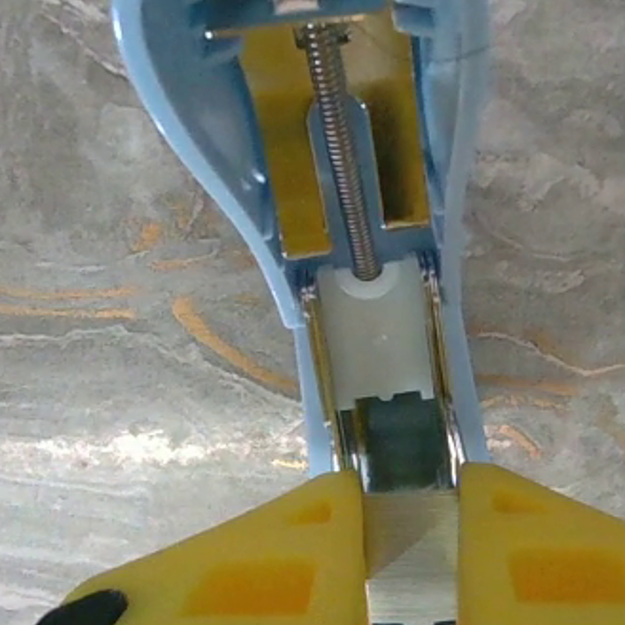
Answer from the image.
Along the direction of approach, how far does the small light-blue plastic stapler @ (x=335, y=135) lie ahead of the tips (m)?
0.005 metres
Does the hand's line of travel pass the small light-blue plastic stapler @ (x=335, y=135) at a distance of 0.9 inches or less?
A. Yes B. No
B
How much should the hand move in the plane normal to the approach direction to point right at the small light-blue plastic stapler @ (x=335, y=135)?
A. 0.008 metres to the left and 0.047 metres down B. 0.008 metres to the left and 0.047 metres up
B
